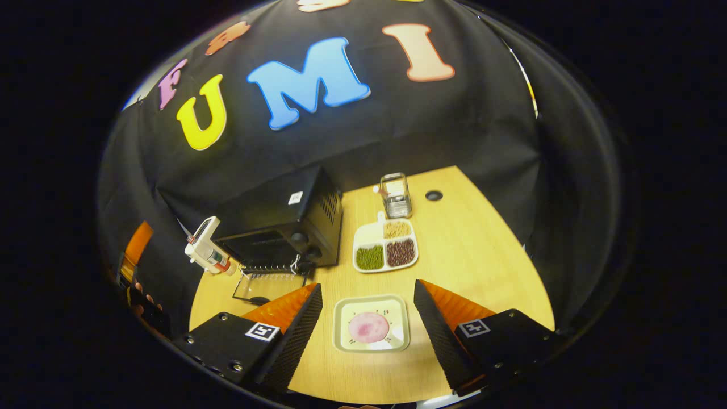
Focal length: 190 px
**Give me the range from the camera to the black electric oven at (278, 224). I need it in m. Roughly is fine. Number only.**
0.33

**Let me know whether the wooden table at (483, 255) is farther from the camera than 0.57 m. Return a boolean.**
False

**Estimate how far from the lens the metal holder at (396, 196) is. I need it in m. Roughly is fine. Number only.**
0.48

